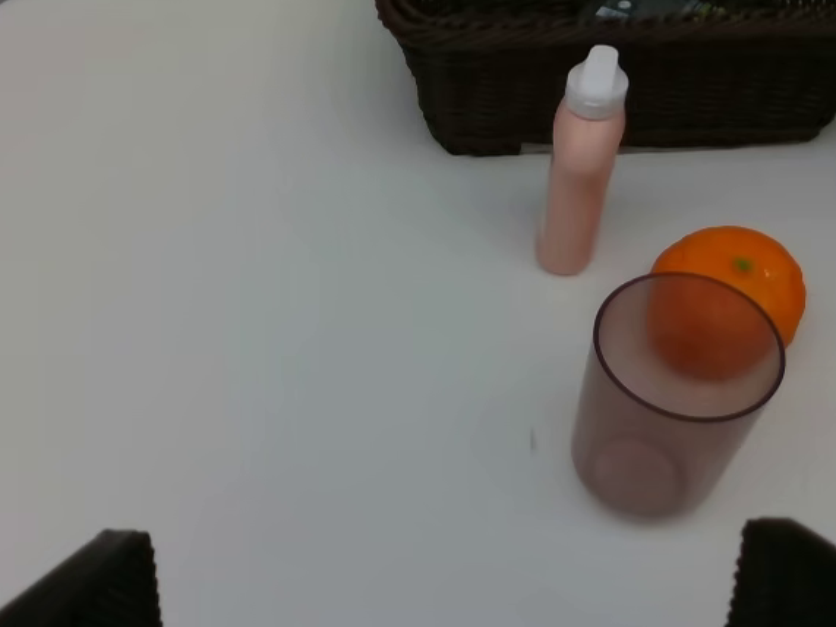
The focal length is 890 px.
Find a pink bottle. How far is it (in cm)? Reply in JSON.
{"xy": [590, 114], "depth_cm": 41.2}
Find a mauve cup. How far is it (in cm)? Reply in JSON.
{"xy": [684, 368], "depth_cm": 37.9}
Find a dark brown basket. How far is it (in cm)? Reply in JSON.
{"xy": [762, 71], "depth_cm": 48.4}
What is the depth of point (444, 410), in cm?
43.7
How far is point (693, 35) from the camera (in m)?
0.450
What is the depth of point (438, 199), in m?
0.520
